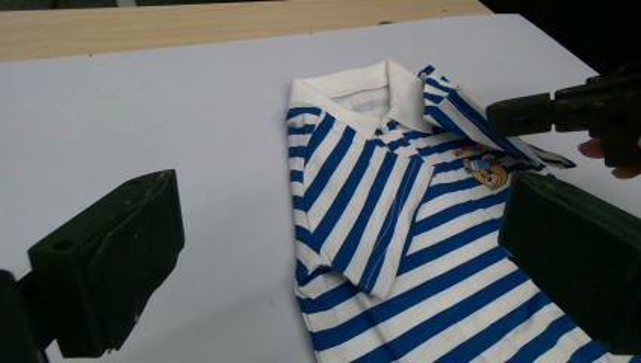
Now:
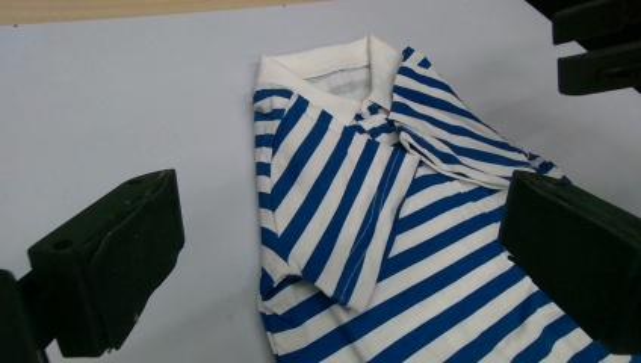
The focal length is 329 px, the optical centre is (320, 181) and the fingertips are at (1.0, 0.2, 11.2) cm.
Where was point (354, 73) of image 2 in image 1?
[374, 93]
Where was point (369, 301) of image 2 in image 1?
[390, 291]
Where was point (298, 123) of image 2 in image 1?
[326, 137]
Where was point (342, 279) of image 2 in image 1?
[366, 271]
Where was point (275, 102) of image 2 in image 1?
[306, 119]
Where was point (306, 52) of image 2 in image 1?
[331, 74]
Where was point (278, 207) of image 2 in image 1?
[311, 209]
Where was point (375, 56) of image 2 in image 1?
[393, 78]
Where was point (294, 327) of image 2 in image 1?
[325, 310]
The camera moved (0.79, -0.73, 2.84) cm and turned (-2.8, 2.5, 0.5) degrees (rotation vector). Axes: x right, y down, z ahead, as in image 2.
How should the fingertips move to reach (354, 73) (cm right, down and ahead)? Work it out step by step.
Same point in image 1: (374, 93)
Lens distortion: small
Corrected for the turn = (374, 93) rotated by (2.8, -2.5, -0.5) degrees = (359, 76)
Shift in x = 359 - 354 = 5 px, too small to triangulate
Depth ≈ 27.0 cm
Right of the camera = (x - centre x) * depth / focal length = (354 - 320) * 27.0 / 329 = 2.8 cm
Down from the camera = (y - centre y) * depth / focal length = (73 - 181) * 27.0 / 329 = -8.9 cm
Offset = (right, down, depth) - fingertips = (2.8, -8.9, 27.0) - (1.0, 0.2, 11.2) = (1.8, -9.1, 15.8) cm
Between the fingers? no
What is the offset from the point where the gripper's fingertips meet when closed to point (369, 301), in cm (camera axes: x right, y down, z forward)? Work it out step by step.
Same point in image 1: (390, 291)
Lens distortion: small
Corrected for the turn = (390, 291) rotated by (2.8, -2.5, -0.5) degrees = (375, 272)
Shift in y = 272 - 301 = -29 px
Pixels from centre = 272 - 181 = 91 px
Depth = (focal length * move down - pixels from centre * move ahead) / shift = (329 * (-0.73) - 91 * 2.84) / (-29) = (-240.17 - 258.44) / (-29) = -498.61 / (-29) = 17.2 cm
Right of the camera = (x - centre x) * depth / focal length = (369 - 320) * 17.2 / 329 = 2.6 cm
Down from the camera = (y - centre y) * depth / focal length = (301 - 181) * 17.2 / 329 = 6.3 cm
Offset = (right, down, depth) - fingertips = (2.6, 6.3, 17.2) - (1.0, 0.2, 11.2) = (1.6, 6.1, 6.0) cm
Between the fingers? no
